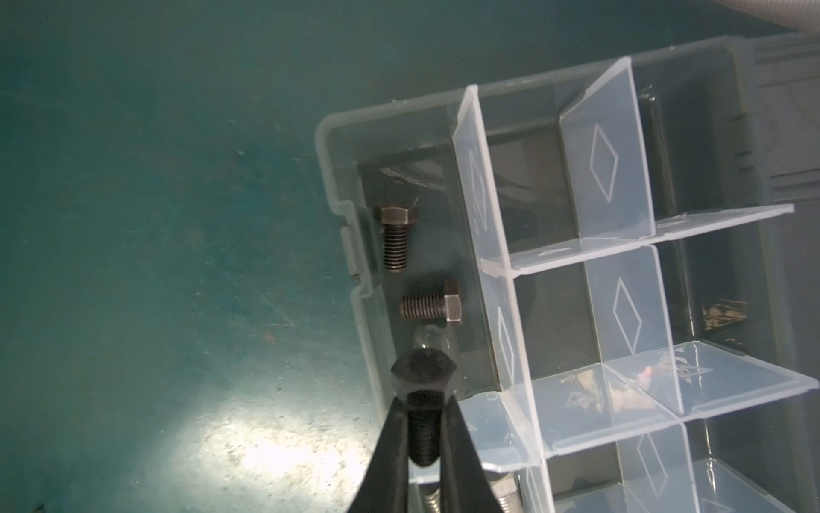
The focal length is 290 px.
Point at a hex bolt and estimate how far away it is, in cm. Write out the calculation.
Location: (425, 307)
Edge pixels: (403, 296), (460, 303)
Size in pixels = sqrt((460 - 403)^2 + (303 - 296)^2) = 57 px
Physical size ≈ 3.3 cm
Depth = focal length * physical size / size in pixels = 290 * 3.3 / 57 = 16.8 cm
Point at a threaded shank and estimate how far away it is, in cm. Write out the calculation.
Location: (397, 232)
Edge pixels: (393, 272), (396, 225)
Size in pixels = sqrt((396 - 393)^2 + (272 - 225)^2) = 47 px
Physical size ≈ 2.5 cm
Depth = focal length * physical size / size in pixels = 290 * 2.5 / 47 = 15.4 cm
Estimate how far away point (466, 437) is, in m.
0.07
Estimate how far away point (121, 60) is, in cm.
16.6
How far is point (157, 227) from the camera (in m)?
0.17
